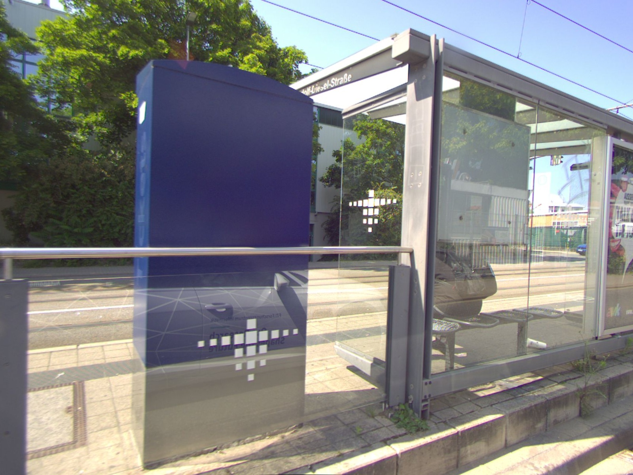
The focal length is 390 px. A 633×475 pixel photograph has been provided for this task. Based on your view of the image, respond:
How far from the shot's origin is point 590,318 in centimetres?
380

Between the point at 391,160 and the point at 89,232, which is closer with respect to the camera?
the point at 89,232

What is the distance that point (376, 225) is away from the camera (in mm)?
21439

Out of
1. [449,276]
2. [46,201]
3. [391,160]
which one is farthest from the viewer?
[391,160]

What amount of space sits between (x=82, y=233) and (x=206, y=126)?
14035 mm

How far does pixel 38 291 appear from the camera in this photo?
727 centimetres

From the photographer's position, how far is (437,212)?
260 centimetres

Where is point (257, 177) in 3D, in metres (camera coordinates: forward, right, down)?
(2.11, -0.32, -0.31)

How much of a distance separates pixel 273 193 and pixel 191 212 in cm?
47

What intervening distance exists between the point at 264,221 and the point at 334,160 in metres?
22.6

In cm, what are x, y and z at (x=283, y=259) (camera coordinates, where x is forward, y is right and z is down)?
(221, -19, 12)

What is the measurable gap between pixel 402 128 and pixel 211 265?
1.49 meters

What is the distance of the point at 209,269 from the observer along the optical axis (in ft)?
6.52

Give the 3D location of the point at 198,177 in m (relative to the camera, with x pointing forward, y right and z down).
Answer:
(1.93, -0.59, -0.28)

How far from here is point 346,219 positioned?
73.9ft

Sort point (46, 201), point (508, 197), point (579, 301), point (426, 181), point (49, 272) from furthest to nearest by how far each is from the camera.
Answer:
point (46, 201) > point (49, 272) > point (579, 301) > point (508, 197) > point (426, 181)

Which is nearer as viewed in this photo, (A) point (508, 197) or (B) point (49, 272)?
(A) point (508, 197)

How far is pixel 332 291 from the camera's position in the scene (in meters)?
8.09

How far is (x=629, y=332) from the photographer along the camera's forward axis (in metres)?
4.21

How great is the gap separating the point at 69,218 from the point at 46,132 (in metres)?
5.30

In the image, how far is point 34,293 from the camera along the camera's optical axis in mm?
7136

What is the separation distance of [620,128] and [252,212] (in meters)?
3.99

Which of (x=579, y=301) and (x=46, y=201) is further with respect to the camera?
(x=46, y=201)
